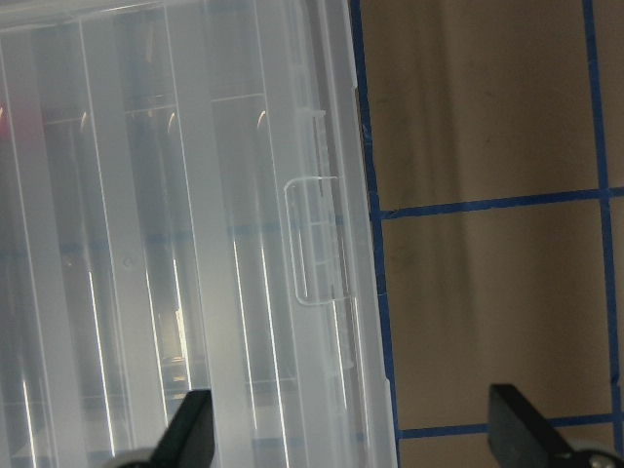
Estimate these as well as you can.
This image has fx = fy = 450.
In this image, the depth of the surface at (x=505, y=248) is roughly 47.9cm.
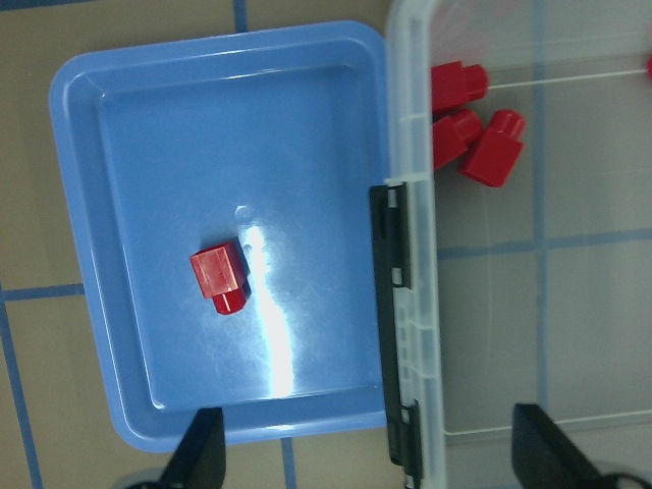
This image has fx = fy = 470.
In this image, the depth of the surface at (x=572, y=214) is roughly 40.4cm.
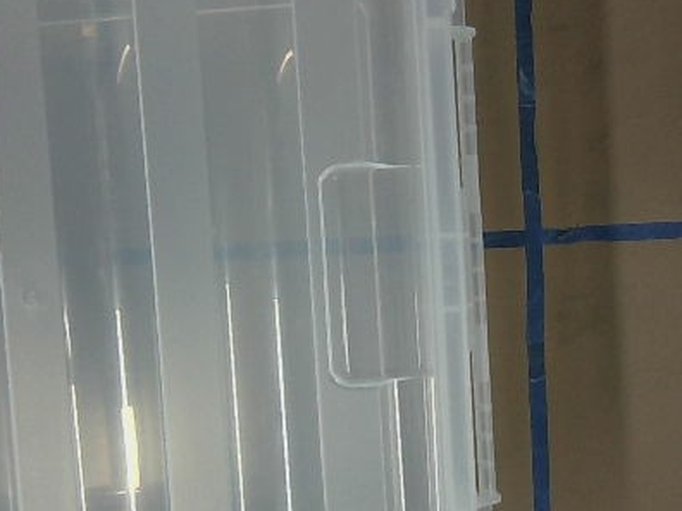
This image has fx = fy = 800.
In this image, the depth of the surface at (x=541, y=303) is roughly 46.6cm.
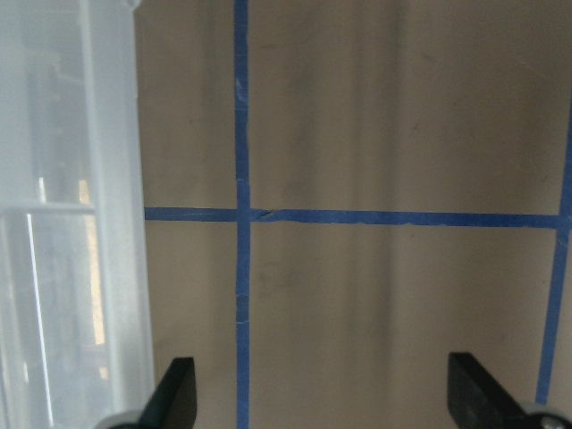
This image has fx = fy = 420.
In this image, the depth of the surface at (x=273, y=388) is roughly 33.5cm.
